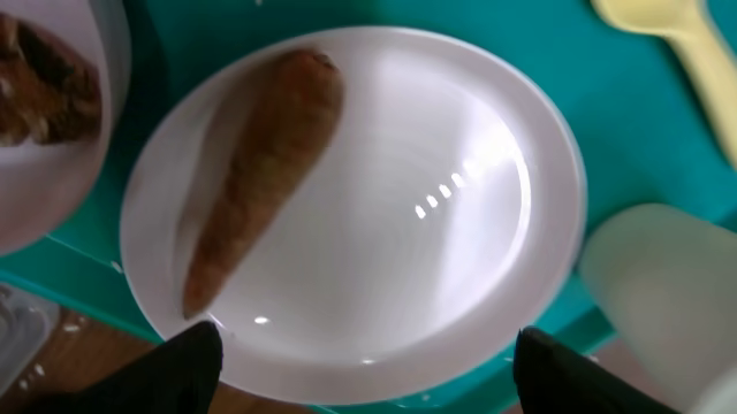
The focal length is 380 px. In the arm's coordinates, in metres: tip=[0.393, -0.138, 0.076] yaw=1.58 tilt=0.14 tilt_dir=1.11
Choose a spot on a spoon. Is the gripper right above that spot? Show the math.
Spoon: pixel (671, 18)
Where the gripper would land: (345, 201)
Error right in the image ~ 0.117 m
Error up in the image ~ 0.071 m
Image right, in the arm's axes = (cos(yaw), sin(yaw)) = (cos(1.58), sin(1.58)) = (-0.009, 1.000)
Image up, in the arm's axes = (-sin(yaw), cos(yaw)) = (-1.000, -0.009)
Move = error right * image right + error up * image up = 0.117 * (-0.009, 1.000) + 0.071 * (-1.000, -0.009) = (-0.072, 0.116) m
Goal = tip + move = (0.393, -0.138) + (-0.072, 0.116) = (0.321, -0.022) m
Distance to move = sqrt((-0.072)**2 + 0.116**2) = 0.137 m
Lined up (within 0.02 m)? 0.137 >= 0.02, so no
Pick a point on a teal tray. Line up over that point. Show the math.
Teal tray: pixel (607, 73)
Where the gripper would land: (345, 201)
Error right in the image ~ 0.107 m
Error up in the image ~ 0.051 m
Image right, in the arm's axes = (cos(yaw), sin(yaw)) = (cos(1.58), sin(1.58)) = (-0.009, 1.000)
Image up, in the arm's axes = (-sin(yaw), cos(yaw)) = (-1.000, -0.009)
Move = error right * image right + error up * image up = 0.107 * (-0.009, 1.000) + 0.051 * (-1.000, -0.009) = (-0.052, 0.107) m
Goal = tip + move = (0.393, -0.138) + (-0.052, 0.107) = (0.341, -0.031) m
Distance to move = sqrt((-0.052)**2 + 0.107**2) = 0.119 m
Lined up before moving (within 0.02 m)? 0.119 >= 0.02, so no
